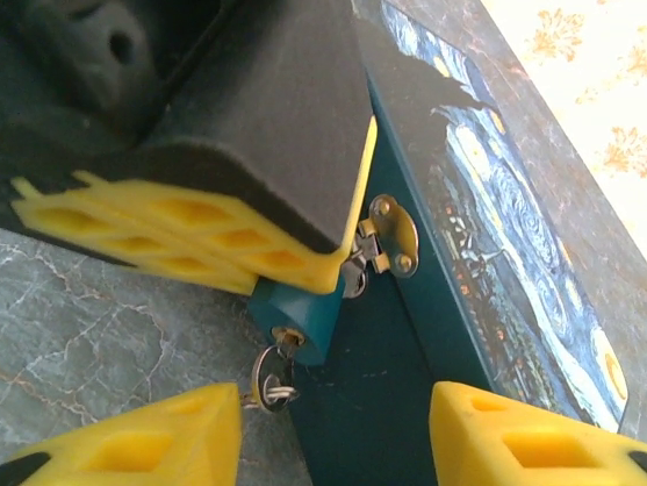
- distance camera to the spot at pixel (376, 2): 160 millimetres.
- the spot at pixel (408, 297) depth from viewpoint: 121 millimetres.
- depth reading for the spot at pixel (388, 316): 125 millimetres.
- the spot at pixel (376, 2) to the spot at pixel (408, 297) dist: 108 millimetres.
